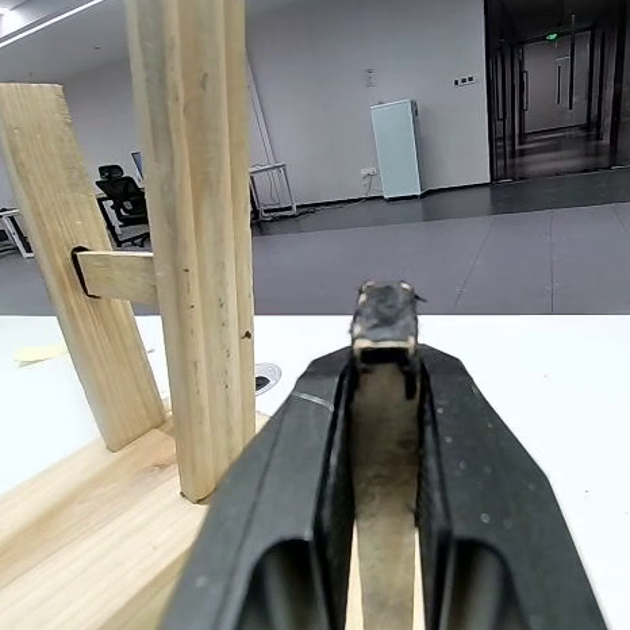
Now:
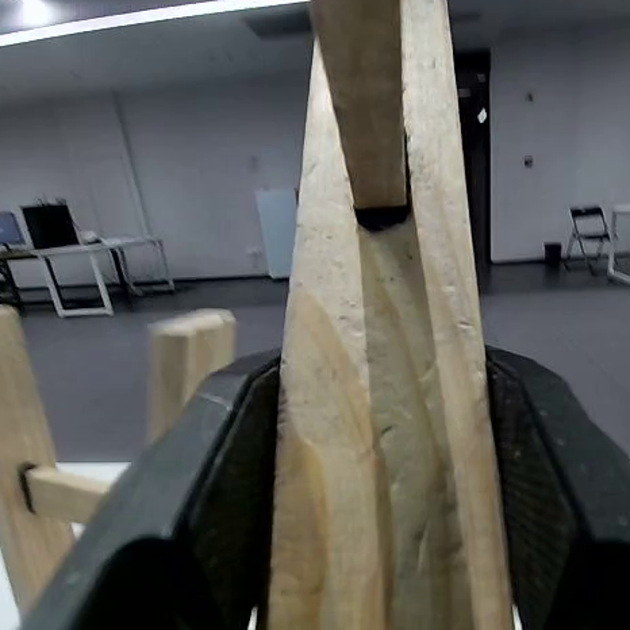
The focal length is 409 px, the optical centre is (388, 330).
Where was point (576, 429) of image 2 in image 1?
on the gripper
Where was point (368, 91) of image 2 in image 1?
moved
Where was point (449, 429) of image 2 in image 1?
moved
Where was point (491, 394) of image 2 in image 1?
on the gripper
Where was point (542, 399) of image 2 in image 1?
on the gripper
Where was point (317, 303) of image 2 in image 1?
moved
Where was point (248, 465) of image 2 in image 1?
on the gripper
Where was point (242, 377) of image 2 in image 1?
on the gripper
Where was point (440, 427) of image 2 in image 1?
moved
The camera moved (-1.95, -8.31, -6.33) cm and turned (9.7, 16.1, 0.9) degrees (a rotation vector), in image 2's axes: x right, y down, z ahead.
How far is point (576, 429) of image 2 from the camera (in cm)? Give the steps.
Same point in image 1: it moves with the camera, so can't triangulate
Depth by eye ≈ 6.6 cm
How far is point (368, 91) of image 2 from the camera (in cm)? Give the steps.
Same point in image 1: it moved, so can't triangulate
Depth by eye ≈ 6.8 cm
